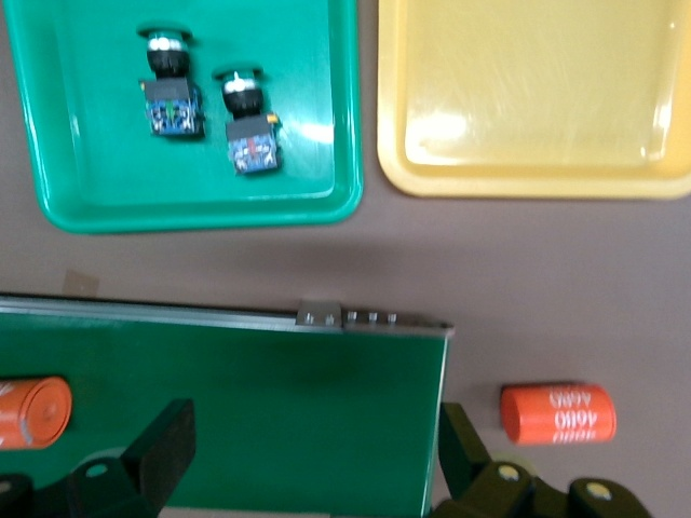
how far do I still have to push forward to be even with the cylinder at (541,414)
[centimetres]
17.2 cm
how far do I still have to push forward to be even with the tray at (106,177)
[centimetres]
19.4 cm
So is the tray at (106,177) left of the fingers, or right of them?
Left
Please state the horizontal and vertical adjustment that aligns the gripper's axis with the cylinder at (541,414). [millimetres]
174 mm to the right, 90 mm down
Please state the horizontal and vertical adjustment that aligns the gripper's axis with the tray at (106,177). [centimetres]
18.7 cm to the left, 10.7 cm up
